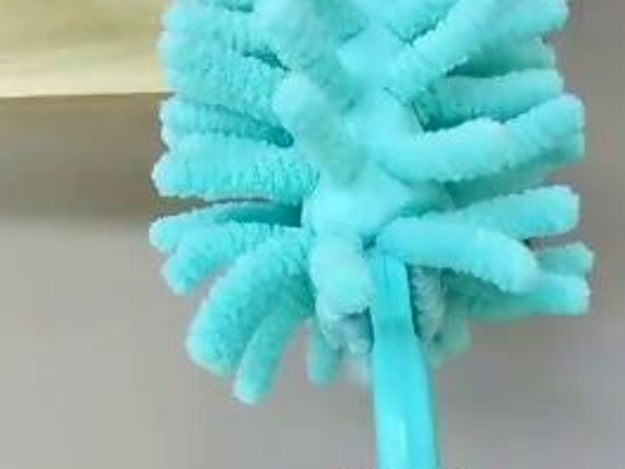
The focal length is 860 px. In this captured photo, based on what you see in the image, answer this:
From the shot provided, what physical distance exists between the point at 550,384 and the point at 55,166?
0.886 feet

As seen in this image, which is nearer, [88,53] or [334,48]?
[334,48]

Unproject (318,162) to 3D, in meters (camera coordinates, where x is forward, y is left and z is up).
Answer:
(0.138, -0.001, 0.012)

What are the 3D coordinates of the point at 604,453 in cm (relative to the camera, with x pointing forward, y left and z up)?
(32.1, -11.6, -8.5)

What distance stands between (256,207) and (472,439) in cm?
21.8

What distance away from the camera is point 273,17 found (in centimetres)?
13.3

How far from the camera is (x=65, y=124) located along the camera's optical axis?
44.6cm

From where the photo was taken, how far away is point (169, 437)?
37.2 centimetres

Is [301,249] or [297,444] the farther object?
[297,444]

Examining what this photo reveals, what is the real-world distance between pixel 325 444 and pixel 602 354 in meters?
0.121

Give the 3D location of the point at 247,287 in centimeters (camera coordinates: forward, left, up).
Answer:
(14.5, 1.1, -0.9)

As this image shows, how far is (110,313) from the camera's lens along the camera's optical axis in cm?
40.0

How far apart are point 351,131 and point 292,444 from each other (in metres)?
0.242

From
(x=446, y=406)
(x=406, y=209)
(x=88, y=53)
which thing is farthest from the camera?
(x=446, y=406)

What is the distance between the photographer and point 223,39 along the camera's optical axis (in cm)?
15.0

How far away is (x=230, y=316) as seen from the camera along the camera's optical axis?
147mm

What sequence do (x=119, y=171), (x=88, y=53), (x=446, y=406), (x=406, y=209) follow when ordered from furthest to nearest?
1. (x=119, y=171)
2. (x=446, y=406)
3. (x=88, y=53)
4. (x=406, y=209)

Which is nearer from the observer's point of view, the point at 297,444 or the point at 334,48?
the point at 334,48

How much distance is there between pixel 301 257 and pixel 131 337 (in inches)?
10.47

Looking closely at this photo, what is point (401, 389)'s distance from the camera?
130 millimetres

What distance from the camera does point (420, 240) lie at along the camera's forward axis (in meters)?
0.135

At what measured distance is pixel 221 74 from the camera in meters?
0.147
